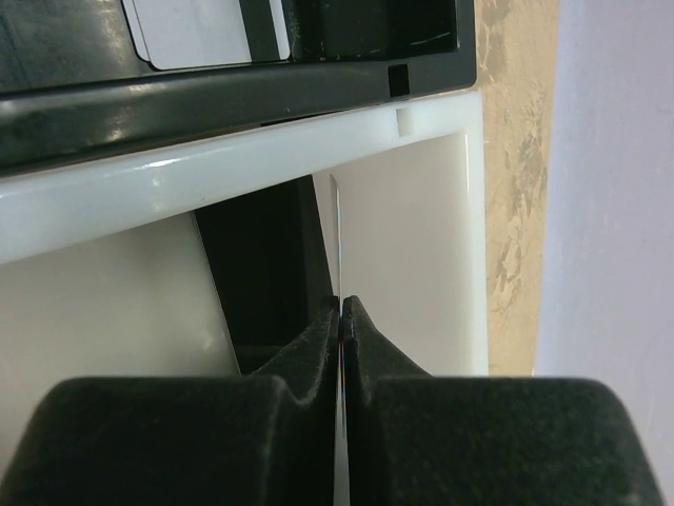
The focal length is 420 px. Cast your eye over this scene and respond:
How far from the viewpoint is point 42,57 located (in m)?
0.111

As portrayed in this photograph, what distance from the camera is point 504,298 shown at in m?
0.324

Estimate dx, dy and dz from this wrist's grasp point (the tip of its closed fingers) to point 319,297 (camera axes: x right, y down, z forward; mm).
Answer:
(-9, 1, 32)

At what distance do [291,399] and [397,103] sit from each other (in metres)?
0.078

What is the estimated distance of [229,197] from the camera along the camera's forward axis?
7.4 centimetres

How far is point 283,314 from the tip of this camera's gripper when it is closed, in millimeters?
37

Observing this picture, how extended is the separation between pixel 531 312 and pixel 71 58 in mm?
361

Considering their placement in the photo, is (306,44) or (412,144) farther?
(306,44)

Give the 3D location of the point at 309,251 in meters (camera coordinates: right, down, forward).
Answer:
(-0.015, -0.003, 0.174)

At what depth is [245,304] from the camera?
166 millimetres

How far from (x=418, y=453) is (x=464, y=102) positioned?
4.06 inches

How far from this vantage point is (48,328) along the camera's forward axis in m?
0.124

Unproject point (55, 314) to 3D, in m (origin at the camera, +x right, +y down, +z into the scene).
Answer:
(-0.088, 0.017, 0.124)

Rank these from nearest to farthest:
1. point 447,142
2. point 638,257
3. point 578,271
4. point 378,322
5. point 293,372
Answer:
point 293,372, point 447,142, point 378,322, point 638,257, point 578,271

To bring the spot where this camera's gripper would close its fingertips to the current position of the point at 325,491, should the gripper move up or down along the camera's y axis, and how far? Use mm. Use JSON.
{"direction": "down", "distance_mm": 29}

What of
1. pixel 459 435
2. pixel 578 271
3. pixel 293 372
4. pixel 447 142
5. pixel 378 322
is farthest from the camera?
pixel 578 271

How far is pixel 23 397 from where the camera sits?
0.403 feet

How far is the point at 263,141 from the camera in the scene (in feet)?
0.246

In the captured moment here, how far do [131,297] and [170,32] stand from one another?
0.285 ft

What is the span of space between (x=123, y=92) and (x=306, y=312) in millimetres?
131

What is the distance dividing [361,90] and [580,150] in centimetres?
32.2

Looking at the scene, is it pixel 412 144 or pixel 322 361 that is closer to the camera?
pixel 322 361

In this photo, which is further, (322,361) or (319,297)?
(319,297)

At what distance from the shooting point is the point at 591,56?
1.056ft

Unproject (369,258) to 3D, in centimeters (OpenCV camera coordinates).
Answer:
(1.0, 0.0, 15.7)

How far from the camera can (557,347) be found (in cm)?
39.3

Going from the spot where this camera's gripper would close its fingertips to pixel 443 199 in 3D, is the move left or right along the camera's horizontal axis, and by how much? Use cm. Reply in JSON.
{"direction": "right", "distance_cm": 3.1}
